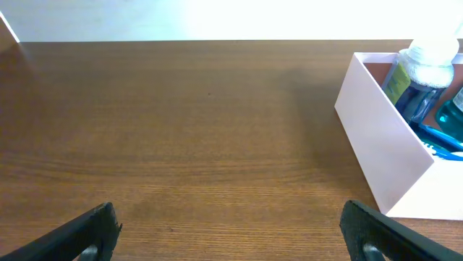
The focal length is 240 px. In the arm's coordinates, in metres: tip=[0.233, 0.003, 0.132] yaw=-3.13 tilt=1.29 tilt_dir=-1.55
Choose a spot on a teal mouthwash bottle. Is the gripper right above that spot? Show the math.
Teal mouthwash bottle: at (449, 115)
Where the gripper would land: below the picture
Offset right in the picture ≈ 0.307 m
Offset up in the picture ≈ 0.214 m
Picture right, in the arm's axes = (cos(yaw), sin(yaw)) = (cos(-3.13), sin(-3.13)) = (-1.000, -0.012)
Picture up, in the arm's axes = (-sin(yaw), cos(yaw)) = (0.012, -1.000)
Move = offset right × picture right + offset up × picture up = 0.307 × (-1.000, -0.012) + 0.214 × (0.012, -1.000) = (-0.304, -0.218) m
Goal = tip + move = (0.233, 0.003) + (-0.304, -0.218) = (-0.071, -0.215) m
Length of the move = √((-0.304)² + (-0.218)²) = 0.374 m
Lined up (within 0.02 m)? 0.374 ≥ 0.02, so no
